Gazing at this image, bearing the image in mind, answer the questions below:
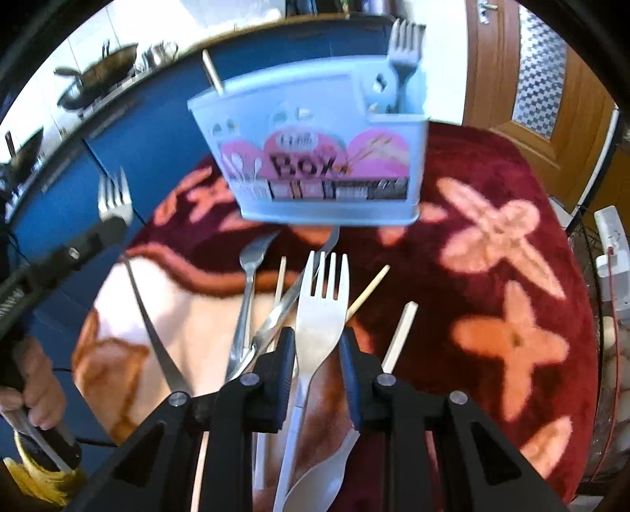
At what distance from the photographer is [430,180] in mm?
240

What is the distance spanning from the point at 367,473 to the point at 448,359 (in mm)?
89

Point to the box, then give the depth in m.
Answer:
(315,157), 0.169 m

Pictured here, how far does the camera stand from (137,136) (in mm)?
427

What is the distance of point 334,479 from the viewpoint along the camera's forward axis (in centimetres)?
10.4

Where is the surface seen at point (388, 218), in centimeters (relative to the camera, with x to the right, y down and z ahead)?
(6.6, -5.0, 21.0)

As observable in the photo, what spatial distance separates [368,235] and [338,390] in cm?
13.2

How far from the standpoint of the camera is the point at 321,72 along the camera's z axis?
111 mm

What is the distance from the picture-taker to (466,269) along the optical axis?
17.1 centimetres

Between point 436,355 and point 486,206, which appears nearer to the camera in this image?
point 436,355

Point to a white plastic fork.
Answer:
[321,303]

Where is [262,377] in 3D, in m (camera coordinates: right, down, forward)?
(-0.020, 0.038, 0.082)

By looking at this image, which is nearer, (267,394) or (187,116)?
(267,394)

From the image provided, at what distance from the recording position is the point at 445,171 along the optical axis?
0.245m

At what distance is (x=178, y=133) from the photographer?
511 mm

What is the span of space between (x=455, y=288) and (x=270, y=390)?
152 mm

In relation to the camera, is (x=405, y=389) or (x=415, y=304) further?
(x=415, y=304)

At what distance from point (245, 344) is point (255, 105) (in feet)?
0.567

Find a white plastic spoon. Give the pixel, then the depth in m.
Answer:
[323, 472], 0.109 m

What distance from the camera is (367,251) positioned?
0.649ft
